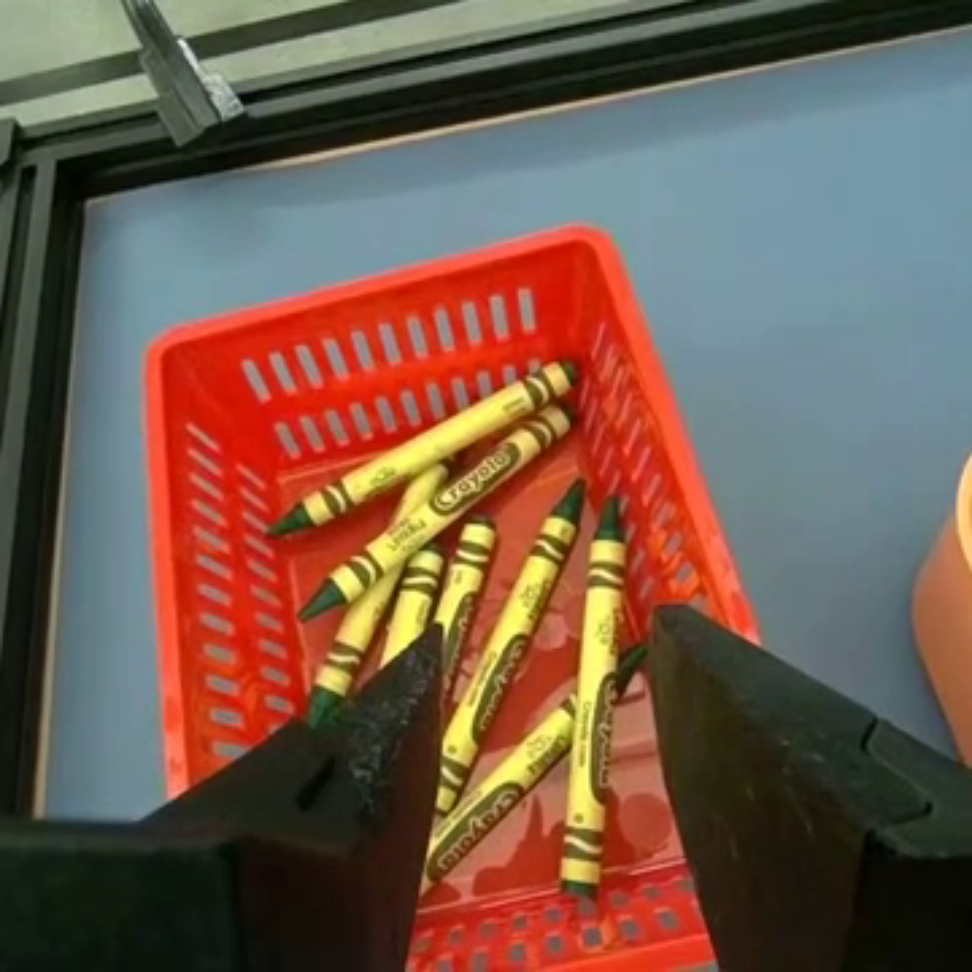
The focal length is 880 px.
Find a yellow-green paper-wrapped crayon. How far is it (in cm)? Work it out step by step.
Position in the image: (589, 751)
Endpoints: (578, 894), (614, 498)
Apparent span = √((614 − 578)² + (894 − 498)²) = 398 px
Actual span ≈ 9.2 cm
Distance from the camera = focal length × actual span / apparent span = 880 × 9.2 / 398 = 20.3 cm
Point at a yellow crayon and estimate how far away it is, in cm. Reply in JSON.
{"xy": [357, 633], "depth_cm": 22.2}
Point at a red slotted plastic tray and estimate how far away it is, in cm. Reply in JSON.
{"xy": [295, 382], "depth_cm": 22.8}
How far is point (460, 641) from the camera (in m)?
0.221
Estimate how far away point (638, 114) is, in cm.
29.6
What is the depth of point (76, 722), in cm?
23.6
